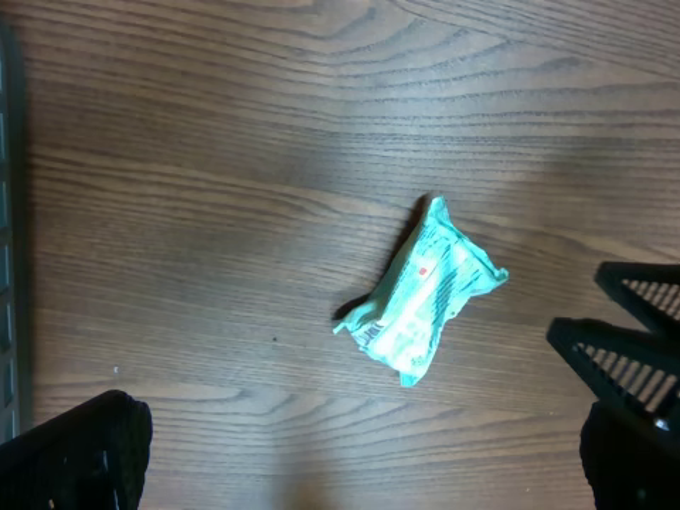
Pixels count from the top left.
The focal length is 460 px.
Report the depth value at the spot at x=591, y=237. Report lengths in centimetres.
34.7 centimetres
Quick check: how far is the spot at x=335, y=231 from the spot at x=463, y=309, in centimetres?
12.0 centimetres
What's the depth to the spot at x=159, y=255, in centimetres?
32.5 centimetres
Tell me if the spot at x=659, y=129 is beyond 78 centimetres from the camera. (Y/N)
N
how far is the spot at x=594, y=254 from the spot at x=159, y=255 in real life
Report lengths in centimetres.
32.6 centimetres
